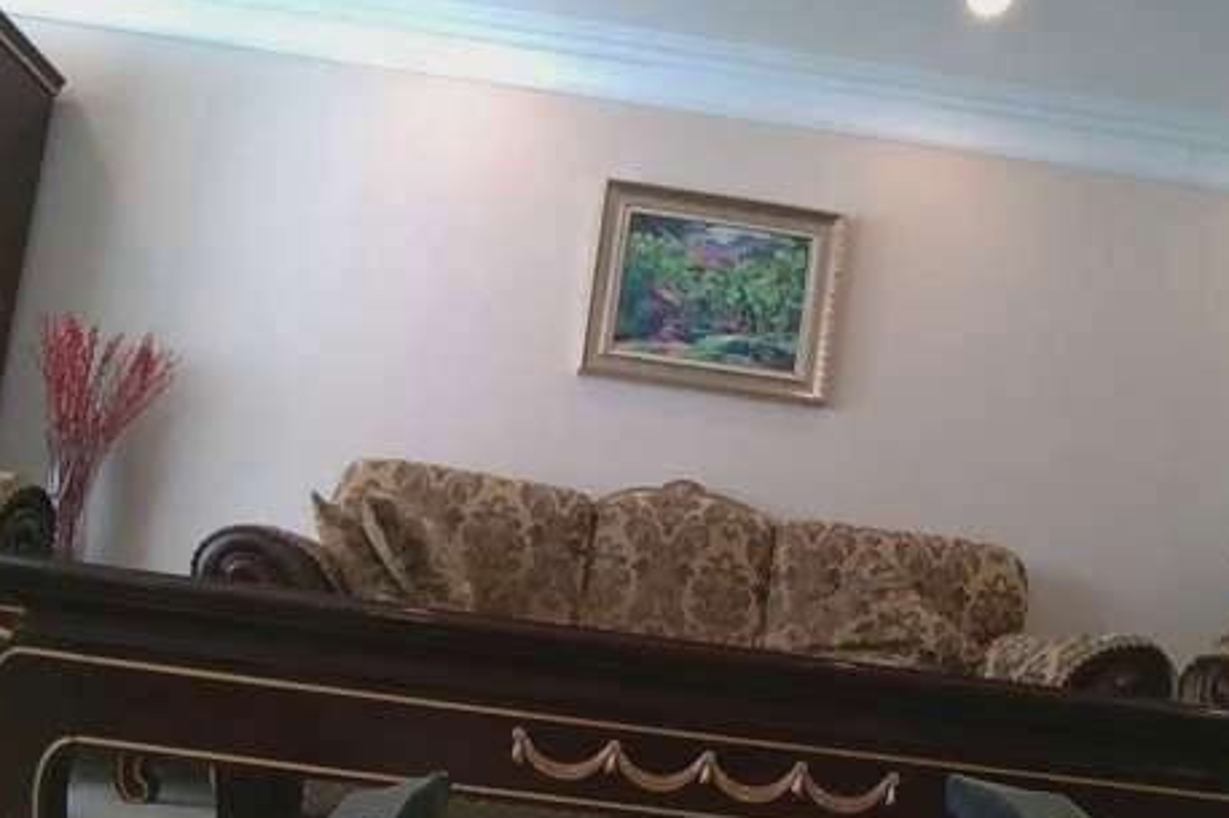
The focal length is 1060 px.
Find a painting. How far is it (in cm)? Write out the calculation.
Pixel: (712, 290)
Edge pixels: (593, 275), (833, 308)
Span in the image = sqrt((833 - 593)^2 + (308 - 275)^2) = 242 px
Physical span ≈ 78.7 cm
Distance from the camera = focal length * physical span / span in the image = 1060 * 78.7 / 242 = 344.7 cm
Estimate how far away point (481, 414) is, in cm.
336.2
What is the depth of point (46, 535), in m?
2.005
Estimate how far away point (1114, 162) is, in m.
3.556
